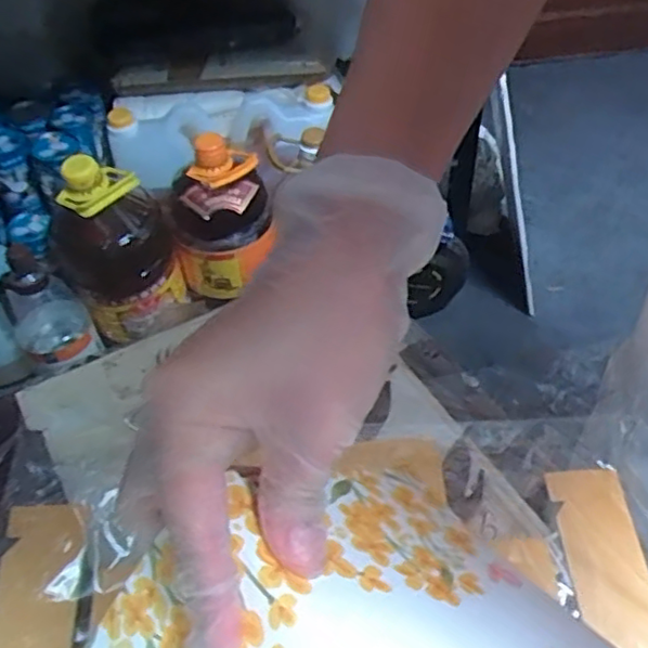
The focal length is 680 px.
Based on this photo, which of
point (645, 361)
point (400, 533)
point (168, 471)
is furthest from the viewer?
point (645, 361)

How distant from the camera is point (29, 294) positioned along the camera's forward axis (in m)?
1.186

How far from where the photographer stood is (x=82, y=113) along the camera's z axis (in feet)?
4.533

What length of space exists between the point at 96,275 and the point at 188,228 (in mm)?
185

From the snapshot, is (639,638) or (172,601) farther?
(639,638)

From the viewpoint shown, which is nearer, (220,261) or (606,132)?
(220,261)

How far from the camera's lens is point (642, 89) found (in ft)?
6.214

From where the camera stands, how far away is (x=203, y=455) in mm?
189

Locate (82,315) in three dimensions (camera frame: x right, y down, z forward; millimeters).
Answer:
(-456, -15, 1291)

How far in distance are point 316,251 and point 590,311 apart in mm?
1264

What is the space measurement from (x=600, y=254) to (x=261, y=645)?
1405mm

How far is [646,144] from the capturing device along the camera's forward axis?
1747 mm

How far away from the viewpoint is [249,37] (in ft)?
4.116

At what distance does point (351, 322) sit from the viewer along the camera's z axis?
0.660 feet

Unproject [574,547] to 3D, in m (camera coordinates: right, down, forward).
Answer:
(0.158, 0.141, 0.430)

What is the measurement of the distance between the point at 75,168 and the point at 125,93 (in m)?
0.336

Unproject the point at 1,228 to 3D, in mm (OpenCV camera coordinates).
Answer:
(-656, -195, 1392)

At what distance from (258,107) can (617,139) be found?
3.117 ft

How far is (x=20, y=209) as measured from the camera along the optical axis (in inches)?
54.25

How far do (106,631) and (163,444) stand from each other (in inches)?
3.11

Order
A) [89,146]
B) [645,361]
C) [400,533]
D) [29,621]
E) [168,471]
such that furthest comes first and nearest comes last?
[89,146] > [645,361] > [29,621] > [400,533] > [168,471]

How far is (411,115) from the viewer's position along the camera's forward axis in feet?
0.796

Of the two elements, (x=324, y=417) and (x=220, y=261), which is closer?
(x=324, y=417)
